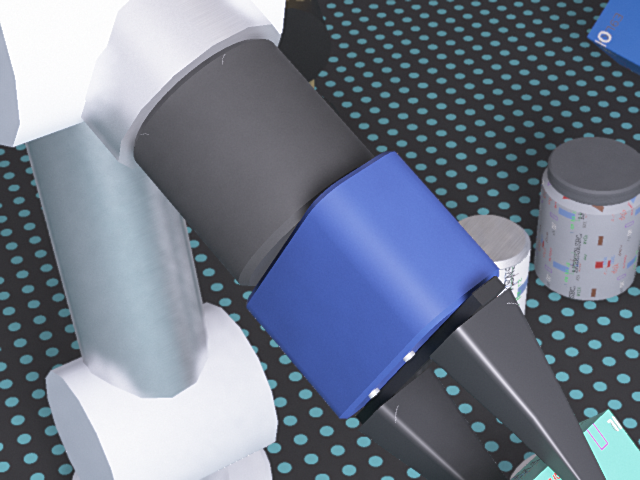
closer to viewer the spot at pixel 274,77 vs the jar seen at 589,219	spot at pixel 274,77
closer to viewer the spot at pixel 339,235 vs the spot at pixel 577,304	spot at pixel 339,235
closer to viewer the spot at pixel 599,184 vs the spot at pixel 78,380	spot at pixel 78,380
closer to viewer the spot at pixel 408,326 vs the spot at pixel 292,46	spot at pixel 408,326
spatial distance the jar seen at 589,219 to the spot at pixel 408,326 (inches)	25.5
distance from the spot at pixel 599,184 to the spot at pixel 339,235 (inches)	25.4
